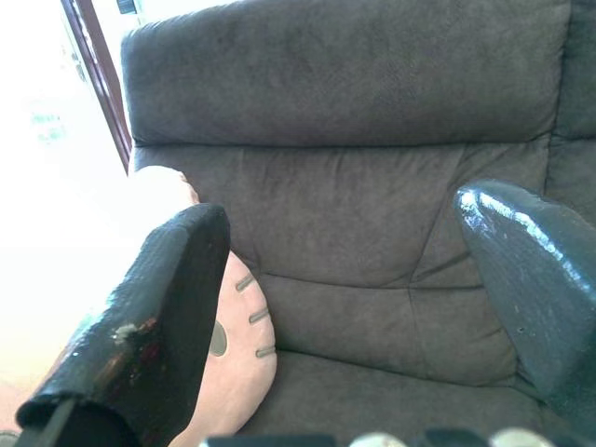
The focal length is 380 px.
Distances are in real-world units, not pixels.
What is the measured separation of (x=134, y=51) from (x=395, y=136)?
0.44 meters

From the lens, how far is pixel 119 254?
39.1 cm

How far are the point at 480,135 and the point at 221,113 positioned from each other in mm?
349

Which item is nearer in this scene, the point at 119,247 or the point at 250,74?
the point at 119,247

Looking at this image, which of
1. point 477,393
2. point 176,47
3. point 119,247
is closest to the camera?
point 119,247

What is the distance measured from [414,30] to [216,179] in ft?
1.11

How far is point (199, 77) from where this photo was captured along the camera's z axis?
1.784 feet

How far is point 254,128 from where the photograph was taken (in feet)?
1.77

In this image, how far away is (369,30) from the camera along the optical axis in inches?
17.14

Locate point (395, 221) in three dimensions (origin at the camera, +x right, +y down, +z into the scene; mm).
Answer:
(124, 5, 485)

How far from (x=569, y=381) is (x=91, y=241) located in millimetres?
421

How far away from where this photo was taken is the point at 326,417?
17.86 inches

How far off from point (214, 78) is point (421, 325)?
438 millimetres

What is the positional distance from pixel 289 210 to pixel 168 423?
1.549 feet

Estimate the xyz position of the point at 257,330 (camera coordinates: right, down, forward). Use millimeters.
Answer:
(-52, 143, 475)

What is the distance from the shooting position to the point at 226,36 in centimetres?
51.0

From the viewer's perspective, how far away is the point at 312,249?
0.52 m

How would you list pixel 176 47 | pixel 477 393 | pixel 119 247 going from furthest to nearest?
pixel 176 47, pixel 477 393, pixel 119 247

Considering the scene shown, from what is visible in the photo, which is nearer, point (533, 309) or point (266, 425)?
point (533, 309)

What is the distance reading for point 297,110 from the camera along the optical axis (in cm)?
49.9

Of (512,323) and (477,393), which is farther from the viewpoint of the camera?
(477,393)

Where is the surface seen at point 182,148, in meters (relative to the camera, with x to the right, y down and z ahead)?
(-0.190, -0.112, 0.619)

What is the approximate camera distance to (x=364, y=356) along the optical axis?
0.52 m
